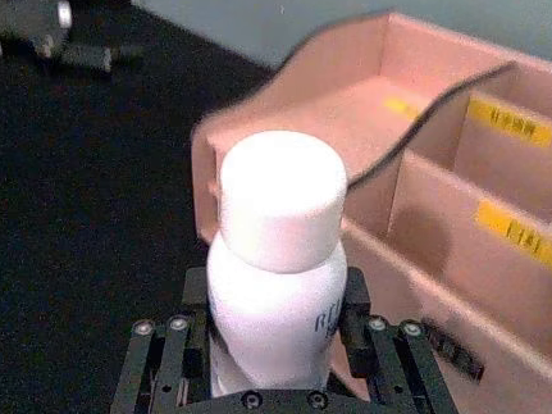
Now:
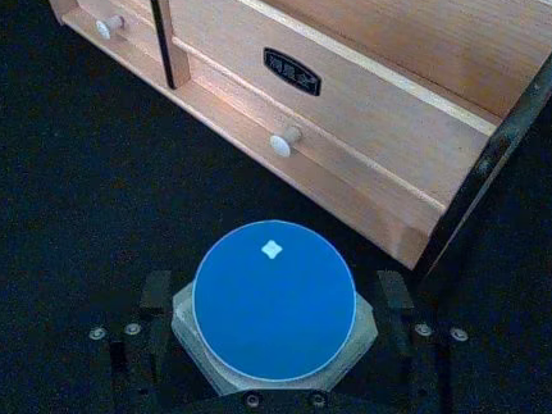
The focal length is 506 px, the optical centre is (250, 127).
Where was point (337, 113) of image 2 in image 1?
[496, 406]
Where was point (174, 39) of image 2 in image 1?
hidden
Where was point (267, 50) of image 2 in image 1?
[423, 322]
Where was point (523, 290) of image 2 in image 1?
out of view
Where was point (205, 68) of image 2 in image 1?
hidden
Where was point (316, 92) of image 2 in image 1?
[478, 377]
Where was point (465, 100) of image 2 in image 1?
out of view
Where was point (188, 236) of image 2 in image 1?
out of view
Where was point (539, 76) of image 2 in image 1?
out of view
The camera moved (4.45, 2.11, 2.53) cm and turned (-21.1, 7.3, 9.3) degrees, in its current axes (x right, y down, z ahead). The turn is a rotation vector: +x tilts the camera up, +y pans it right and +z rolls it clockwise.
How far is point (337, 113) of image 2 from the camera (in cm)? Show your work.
Same point in image 1: (496, 406)
Lens distortion: small
With the camera's turn undone = (496, 406) rotated by (21.1, -7.3, -9.3) degrees = (421, 158)
Shift in x = 421 − 337 = 84 px
Pixels from centre = 421 − 250 = 171 px
Depth = (focal length × move right − pixels from centre × move ahead) / shift = (506 × 4.45 − 171 × 2.53) / 84 = (2251.7 − 432.63) / 84 = 1819.07 / 84 = 21.7 cm
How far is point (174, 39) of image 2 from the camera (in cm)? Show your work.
Same point in image 1: hidden, so can't triangulate
Estimated depth ≈ 26.2 cm
